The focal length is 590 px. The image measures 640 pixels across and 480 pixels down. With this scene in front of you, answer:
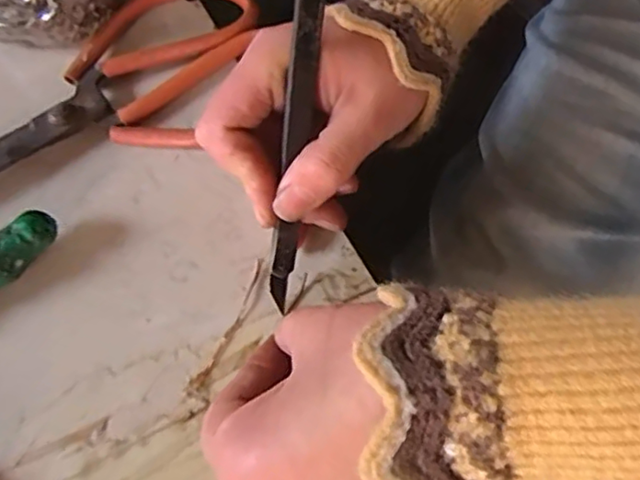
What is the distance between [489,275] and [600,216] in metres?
0.08

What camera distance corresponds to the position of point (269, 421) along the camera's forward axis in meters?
0.19

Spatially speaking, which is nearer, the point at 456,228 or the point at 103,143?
the point at 103,143

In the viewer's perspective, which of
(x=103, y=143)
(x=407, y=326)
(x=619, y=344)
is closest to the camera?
(x=619, y=344)

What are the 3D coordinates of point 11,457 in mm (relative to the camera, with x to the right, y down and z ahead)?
(-119, 83, 268)

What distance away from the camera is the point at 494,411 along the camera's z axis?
0.494 ft

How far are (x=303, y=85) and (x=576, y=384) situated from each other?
0.15m

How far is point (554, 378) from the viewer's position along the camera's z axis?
5.77 inches

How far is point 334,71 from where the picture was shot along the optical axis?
243 millimetres

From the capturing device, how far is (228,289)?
0.28 metres

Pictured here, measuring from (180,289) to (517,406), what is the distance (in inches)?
6.86

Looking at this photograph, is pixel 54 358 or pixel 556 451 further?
pixel 54 358

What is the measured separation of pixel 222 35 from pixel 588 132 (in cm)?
22.5

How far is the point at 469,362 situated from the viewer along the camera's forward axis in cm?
15.4

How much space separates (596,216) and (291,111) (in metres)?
0.21

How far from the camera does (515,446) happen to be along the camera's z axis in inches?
6.00

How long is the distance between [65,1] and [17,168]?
0.286ft

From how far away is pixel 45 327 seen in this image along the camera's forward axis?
28.3cm

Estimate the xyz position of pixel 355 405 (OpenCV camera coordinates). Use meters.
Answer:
(0.011, 0.046, 0.173)

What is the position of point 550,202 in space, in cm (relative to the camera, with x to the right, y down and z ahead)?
(14.0, -2.2, 34.2)

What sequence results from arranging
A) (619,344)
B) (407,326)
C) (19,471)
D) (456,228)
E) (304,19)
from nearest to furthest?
(619,344) → (407,326) → (304,19) → (19,471) → (456,228)

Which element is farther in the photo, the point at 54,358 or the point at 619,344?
the point at 54,358

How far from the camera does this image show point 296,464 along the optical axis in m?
0.18
